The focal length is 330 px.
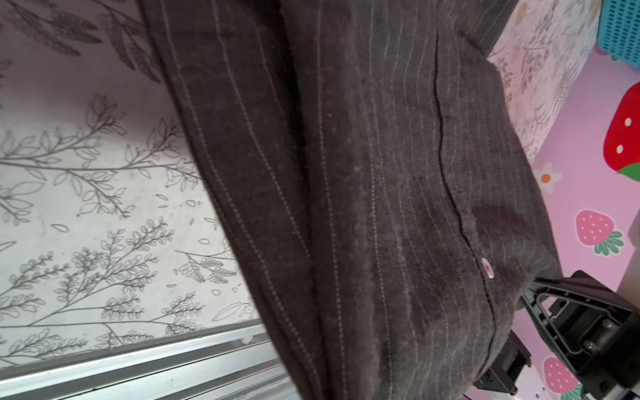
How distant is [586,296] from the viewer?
223 millimetres

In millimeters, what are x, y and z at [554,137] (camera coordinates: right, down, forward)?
(490, -121, 653)

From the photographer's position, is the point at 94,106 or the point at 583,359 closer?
the point at 94,106

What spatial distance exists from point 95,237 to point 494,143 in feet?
0.856

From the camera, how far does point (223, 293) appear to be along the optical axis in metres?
0.207

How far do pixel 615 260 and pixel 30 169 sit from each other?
806 mm

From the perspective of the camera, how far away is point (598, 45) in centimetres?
58.8

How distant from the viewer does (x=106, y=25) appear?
12.3 centimetres

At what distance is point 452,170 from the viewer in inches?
8.83

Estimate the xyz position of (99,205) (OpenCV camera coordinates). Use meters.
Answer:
(-0.086, 0.003, 0.143)

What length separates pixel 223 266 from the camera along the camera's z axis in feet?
0.650

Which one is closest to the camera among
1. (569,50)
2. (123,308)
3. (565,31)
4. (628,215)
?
(123,308)

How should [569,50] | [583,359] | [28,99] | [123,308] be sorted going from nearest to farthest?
[28,99], [123,308], [583,359], [569,50]

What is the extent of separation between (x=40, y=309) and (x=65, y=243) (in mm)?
29

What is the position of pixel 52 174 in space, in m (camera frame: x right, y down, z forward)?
(-0.092, -0.008, 0.129)

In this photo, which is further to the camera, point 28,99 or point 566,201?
point 566,201

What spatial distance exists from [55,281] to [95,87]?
74 mm

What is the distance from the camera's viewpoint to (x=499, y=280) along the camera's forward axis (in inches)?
8.25

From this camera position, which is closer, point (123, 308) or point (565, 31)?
point (123, 308)

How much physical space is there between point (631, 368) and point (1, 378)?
13.69 inches

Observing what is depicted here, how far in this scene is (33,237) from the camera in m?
0.133

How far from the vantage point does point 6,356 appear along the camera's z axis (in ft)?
0.467

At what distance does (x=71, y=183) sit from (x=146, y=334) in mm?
86
